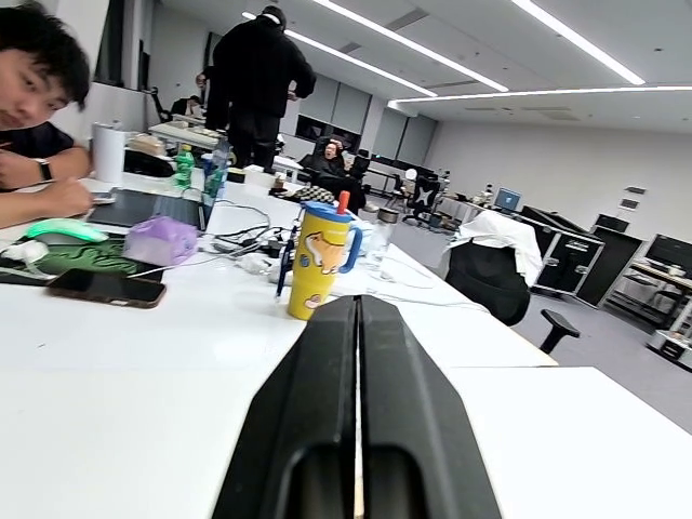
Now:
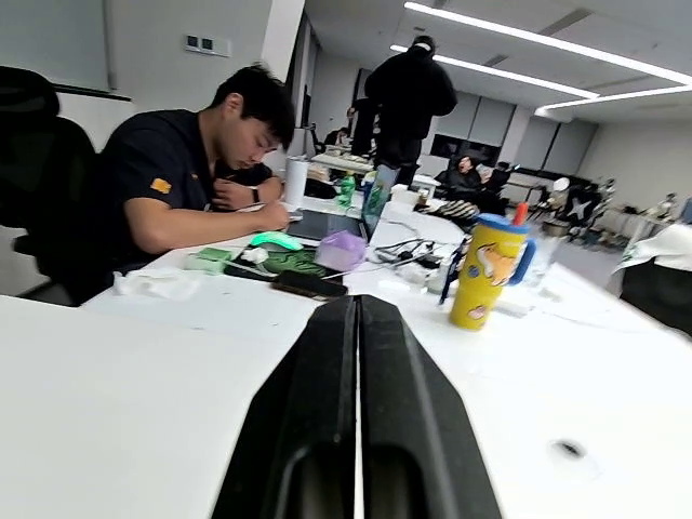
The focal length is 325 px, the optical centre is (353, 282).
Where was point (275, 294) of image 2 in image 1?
[50, 303]
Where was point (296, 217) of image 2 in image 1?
[105, 200]
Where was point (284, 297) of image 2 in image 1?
[65, 306]
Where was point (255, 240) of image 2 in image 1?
[32, 230]
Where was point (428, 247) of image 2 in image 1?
[276, 233]
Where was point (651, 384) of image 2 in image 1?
[458, 349]
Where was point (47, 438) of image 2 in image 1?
out of view
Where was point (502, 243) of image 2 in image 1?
[327, 232]
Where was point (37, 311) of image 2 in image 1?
out of view
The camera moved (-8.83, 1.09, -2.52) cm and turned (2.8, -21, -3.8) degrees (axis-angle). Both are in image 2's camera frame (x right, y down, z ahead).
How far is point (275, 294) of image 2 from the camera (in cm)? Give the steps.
Match in image 1: (50, 303)
Lens distortion: small
Corrected for the turn = (50, 303) rotated by (-2.8, 21, 3.8) degrees = (220, 300)
Disparity in x = 220 − 275 = -55 px
Pixels from centre = 220 − 353 = -133 px
Depth = (focal length × move right − pixels from centre × move ahead) ÷ disparity = (325 × (-8.83) − (-133) × (-2.52)) ÷ (-55) = (-2869.75 − 335.16) ÷ (-55) = -3204.91 ÷ (-55) = 58.3 cm
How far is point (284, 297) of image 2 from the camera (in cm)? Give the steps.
Match in image 1: (65, 306)
Lens distortion: small
Corrected for the turn = (65, 306) rotated by (-2.8, 21, 3.8) degrees = (229, 304)
Disparity in x = 229 − 284 = -55 px
Pixels from centre = 229 − 353 = -124 px
Depth = (focal length × move right − pixels from centre × move ahead) ÷ disparity = (325 × (-8.83) − (-124) × (-2.52)) ÷ (-55) = (-2869.75 − 312.48) ÷ (-55) = -3182.23 ÷ (-55) = 57.9 cm
